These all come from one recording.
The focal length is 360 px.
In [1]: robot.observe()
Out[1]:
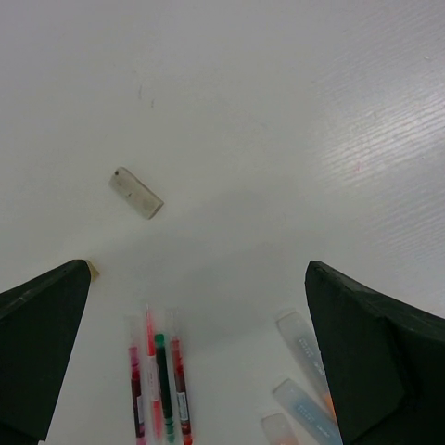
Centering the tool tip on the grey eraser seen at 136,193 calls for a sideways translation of 6.2cm to the left.
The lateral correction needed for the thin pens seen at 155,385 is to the left.
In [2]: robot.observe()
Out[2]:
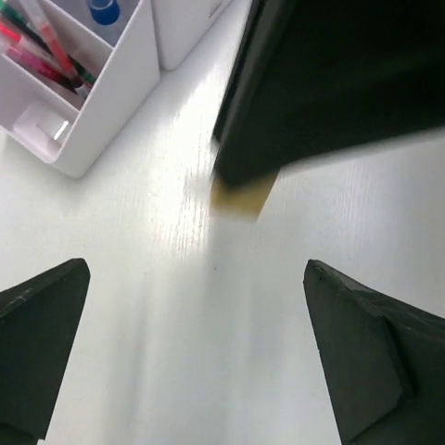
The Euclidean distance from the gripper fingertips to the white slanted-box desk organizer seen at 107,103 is 21.4cm.
